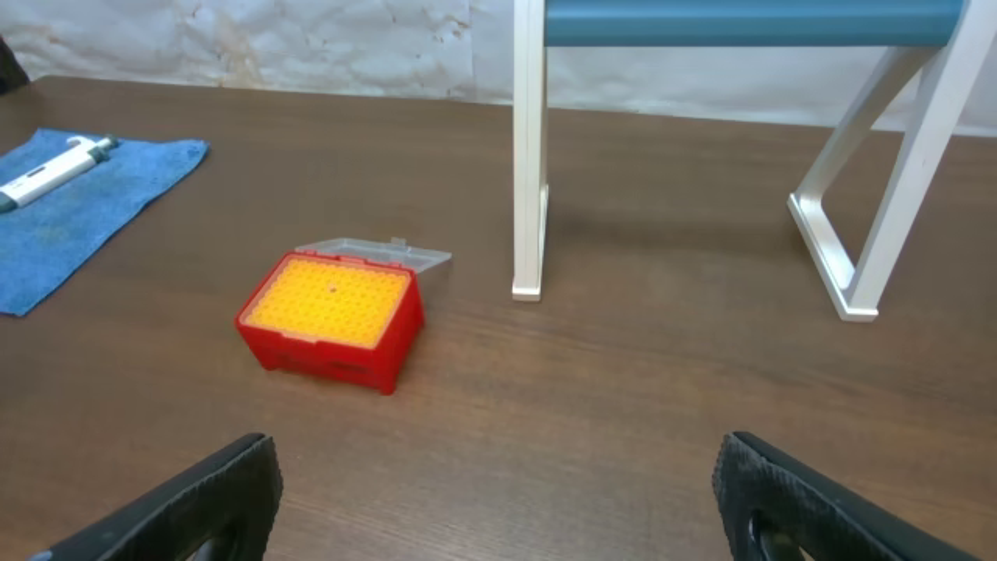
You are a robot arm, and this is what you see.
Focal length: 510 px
If I wanted my jaws lined up with the orange tip box at (331, 320), how far would I slide sideways? Answer: left 13cm
how much further does the gripper need to advance to be level with the orange tip box at (331, 320) Answer: 25cm
